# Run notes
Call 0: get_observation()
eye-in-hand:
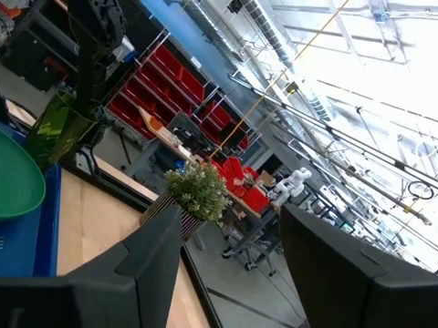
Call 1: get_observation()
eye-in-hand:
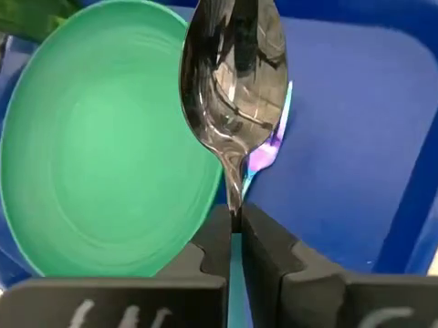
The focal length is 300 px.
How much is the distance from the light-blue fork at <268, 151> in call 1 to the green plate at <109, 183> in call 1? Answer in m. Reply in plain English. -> From the light-blue fork at <268, 151> in call 1 to the green plate at <109, 183> in call 1 it is 0.15 metres.
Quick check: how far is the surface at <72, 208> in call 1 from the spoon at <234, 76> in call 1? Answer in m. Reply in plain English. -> distance from the surface at <72, 208> in call 1 to the spoon at <234, 76> in call 1 is roughly 0.23 metres
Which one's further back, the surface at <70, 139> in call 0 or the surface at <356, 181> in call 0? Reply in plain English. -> As for the surface at <70, 139> in call 0 and the surface at <356, 181> in call 0, the farther away is the surface at <356, 181> in call 0.
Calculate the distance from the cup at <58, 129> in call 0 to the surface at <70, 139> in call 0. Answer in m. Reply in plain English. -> The straight-line distance between the cup at <58, 129> in call 0 and the surface at <70, 139> in call 0 is 0.03 metres.
